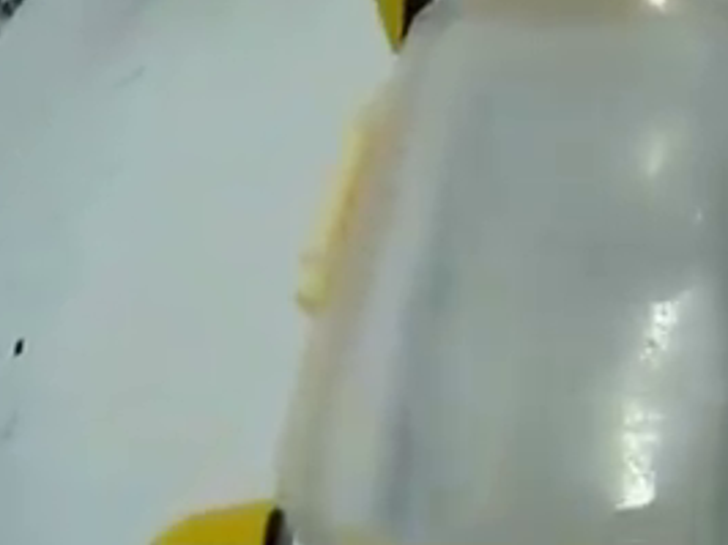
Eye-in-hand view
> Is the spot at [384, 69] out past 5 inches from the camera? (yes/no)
yes
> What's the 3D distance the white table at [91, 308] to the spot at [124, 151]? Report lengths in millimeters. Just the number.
110
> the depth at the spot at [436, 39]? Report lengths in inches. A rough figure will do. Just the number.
7
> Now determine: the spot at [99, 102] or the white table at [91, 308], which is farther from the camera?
spot at [99, 102]
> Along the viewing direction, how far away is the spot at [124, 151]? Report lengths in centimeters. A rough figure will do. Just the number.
35
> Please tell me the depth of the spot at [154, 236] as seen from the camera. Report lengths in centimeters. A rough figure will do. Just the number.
29
